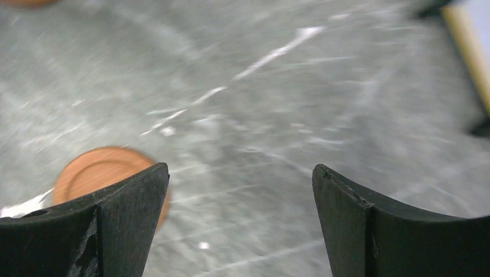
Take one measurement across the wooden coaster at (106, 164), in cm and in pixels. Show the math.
Actual size ≈ 7.2 cm
Edges: (55, 185), (139, 152)
Size in the image = sqrt((139 - 55)^2 + (185 - 152)^2) = 90 px
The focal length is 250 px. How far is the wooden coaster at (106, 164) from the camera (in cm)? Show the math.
Distance from the camera = focal length * actual size / size in the image = 250 * 7.2 / 90 = 20.0 cm
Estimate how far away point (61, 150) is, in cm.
20.6
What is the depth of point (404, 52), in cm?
27.1
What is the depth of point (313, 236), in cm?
26.1
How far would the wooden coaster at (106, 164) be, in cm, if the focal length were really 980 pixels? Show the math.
Distance from the camera = focal length * actual size / size in the image = 980 * 7.2 / 90 = 78.4 cm
